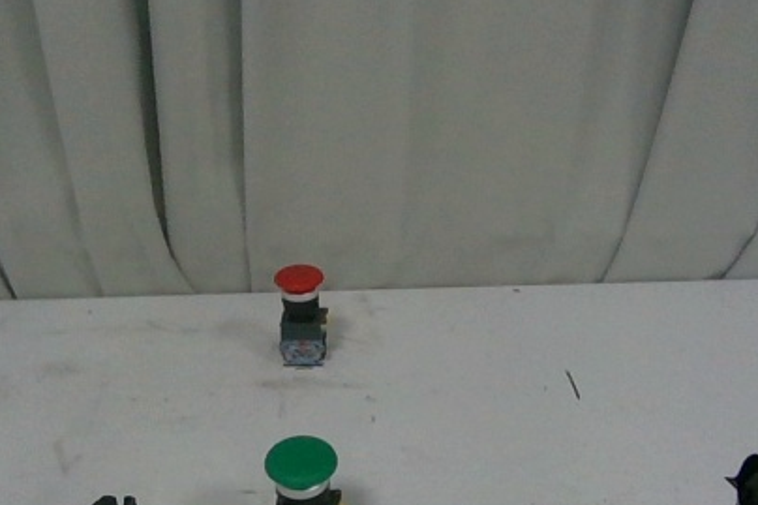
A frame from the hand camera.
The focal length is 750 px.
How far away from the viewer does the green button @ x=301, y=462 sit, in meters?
Close to 0.389 m.
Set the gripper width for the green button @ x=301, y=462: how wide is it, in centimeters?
Looks like 3.7 cm.
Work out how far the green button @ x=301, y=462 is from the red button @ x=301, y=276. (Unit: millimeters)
I'd say 221 mm.
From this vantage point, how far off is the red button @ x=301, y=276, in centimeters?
Looks like 58.0 cm.
